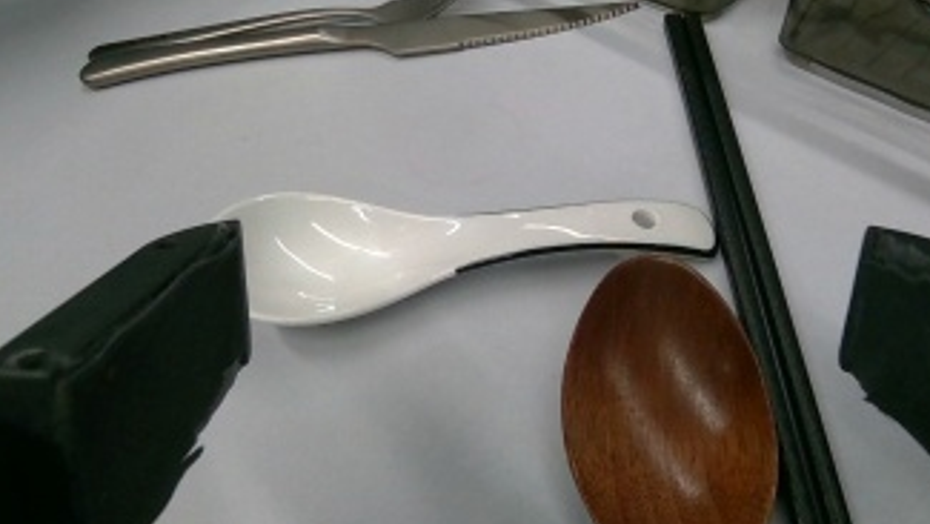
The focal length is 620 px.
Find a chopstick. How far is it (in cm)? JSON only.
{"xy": [811, 473], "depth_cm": 12.3}
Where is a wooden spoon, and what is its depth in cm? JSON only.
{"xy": [665, 393], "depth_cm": 13.2}
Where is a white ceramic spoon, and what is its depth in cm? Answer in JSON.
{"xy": [344, 256], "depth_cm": 16.4}
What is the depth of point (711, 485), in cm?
12.0
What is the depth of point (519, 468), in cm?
13.3
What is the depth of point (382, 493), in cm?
13.4
